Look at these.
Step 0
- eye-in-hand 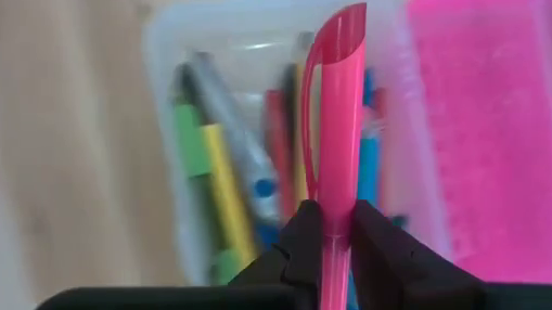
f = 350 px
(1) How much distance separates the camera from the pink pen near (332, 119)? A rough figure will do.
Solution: 91 mm
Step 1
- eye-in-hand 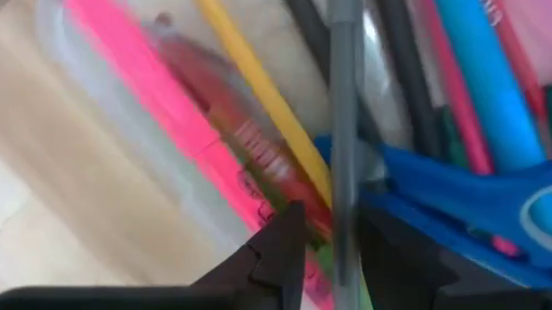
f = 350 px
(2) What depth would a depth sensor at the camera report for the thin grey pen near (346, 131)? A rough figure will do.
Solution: 103 mm
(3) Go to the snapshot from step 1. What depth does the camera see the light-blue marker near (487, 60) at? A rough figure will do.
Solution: 100 mm
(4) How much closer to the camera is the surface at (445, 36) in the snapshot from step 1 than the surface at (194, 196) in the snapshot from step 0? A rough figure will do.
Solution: 65 mm
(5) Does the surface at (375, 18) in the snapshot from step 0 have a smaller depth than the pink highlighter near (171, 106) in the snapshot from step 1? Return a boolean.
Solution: False
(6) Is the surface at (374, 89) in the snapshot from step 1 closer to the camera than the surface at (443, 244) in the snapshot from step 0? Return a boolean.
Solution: True
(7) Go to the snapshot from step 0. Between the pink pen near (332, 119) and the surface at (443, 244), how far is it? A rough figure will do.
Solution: 172 mm
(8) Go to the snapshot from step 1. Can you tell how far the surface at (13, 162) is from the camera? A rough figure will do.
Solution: 160 mm
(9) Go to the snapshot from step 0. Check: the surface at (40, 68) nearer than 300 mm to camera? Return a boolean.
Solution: True
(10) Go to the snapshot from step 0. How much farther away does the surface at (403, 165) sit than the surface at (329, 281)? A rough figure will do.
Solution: 119 mm
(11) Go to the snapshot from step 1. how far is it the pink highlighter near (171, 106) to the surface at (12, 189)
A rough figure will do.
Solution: 111 mm
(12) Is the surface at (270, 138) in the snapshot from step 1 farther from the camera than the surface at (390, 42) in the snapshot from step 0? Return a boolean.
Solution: False
